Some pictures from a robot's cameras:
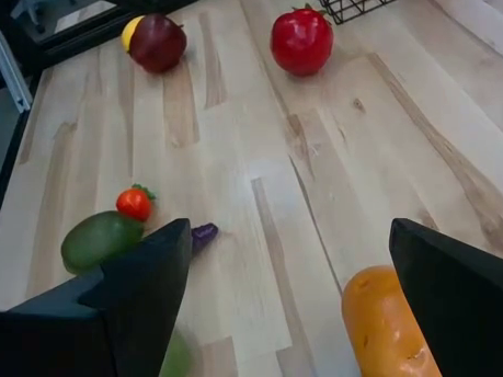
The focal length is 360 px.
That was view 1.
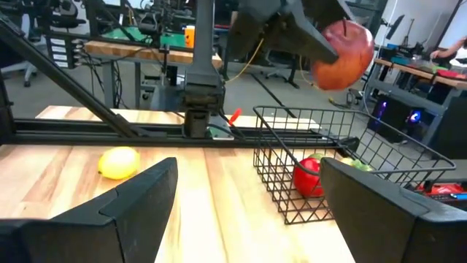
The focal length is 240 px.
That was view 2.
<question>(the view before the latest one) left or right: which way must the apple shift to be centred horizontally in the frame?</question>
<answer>right</answer>
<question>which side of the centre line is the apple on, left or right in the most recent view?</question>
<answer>right</answer>
